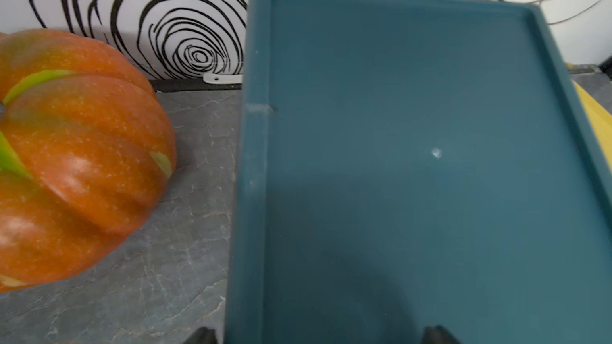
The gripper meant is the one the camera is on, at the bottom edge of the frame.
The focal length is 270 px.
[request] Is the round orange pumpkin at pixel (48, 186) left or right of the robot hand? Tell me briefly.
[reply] Left.
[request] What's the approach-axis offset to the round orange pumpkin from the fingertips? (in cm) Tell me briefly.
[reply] Around 11.4cm forward.
